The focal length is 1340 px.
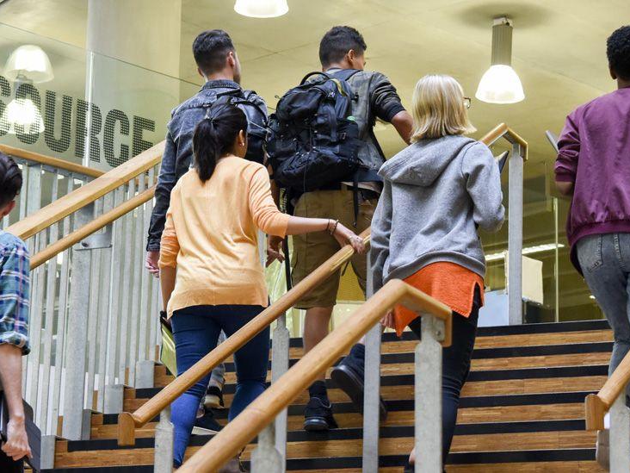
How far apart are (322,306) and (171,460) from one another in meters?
1.32

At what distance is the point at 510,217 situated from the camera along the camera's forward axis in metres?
7.39

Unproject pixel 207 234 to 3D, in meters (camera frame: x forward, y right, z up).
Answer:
(4.96, -0.40, 0.01)

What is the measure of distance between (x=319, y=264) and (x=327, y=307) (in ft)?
0.63

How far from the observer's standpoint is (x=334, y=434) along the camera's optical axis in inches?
216

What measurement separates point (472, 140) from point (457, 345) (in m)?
0.77

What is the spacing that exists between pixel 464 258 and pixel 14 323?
161cm

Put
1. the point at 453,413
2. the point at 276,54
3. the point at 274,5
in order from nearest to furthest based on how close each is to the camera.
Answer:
the point at 453,413 → the point at 274,5 → the point at 276,54

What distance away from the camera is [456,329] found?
4619 millimetres

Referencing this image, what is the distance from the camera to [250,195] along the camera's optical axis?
4979 millimetres

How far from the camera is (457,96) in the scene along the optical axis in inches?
194

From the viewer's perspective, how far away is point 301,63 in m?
14.1

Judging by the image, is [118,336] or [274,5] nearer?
[118,336]

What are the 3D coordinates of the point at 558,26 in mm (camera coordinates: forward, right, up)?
(12635, 2292, 1979)

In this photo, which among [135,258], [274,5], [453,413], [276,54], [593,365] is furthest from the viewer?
[276,54]

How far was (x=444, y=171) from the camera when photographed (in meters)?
4.81

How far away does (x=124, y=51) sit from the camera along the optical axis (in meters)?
10.2

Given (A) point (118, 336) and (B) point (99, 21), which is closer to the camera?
(A) point (118, 336)

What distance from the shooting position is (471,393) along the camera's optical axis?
19.7ft

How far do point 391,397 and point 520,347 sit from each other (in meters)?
0.70

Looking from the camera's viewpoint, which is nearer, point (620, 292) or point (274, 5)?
point (620, 292)

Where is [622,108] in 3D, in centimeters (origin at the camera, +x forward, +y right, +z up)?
(476, 109, 45)

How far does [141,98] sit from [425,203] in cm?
438
